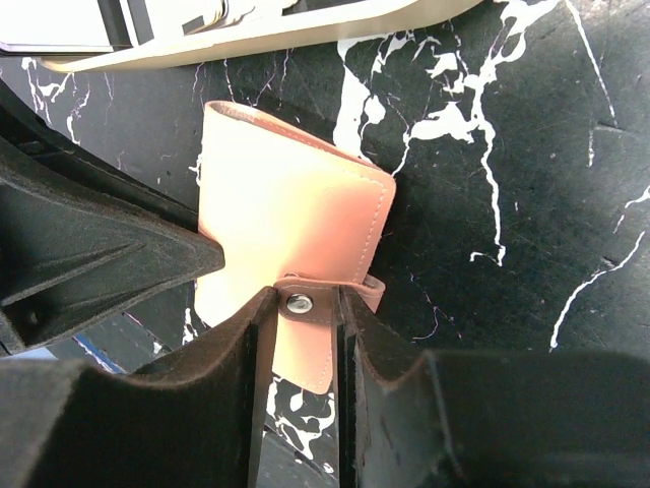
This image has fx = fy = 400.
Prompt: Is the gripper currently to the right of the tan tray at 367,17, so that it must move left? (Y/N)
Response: N

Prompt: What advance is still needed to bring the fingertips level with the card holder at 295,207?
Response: ~0.020 m

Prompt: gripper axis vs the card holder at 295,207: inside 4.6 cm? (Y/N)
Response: Y

